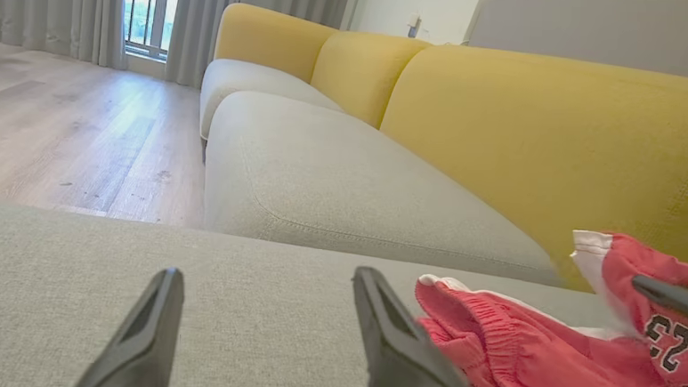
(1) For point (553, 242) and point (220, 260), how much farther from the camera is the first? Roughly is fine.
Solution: 21 in
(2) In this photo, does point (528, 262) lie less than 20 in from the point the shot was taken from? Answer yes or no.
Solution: no
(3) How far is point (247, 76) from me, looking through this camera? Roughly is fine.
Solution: 77 in
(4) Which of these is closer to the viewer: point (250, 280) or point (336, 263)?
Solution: point (250, 280)
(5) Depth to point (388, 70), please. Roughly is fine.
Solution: 70 in
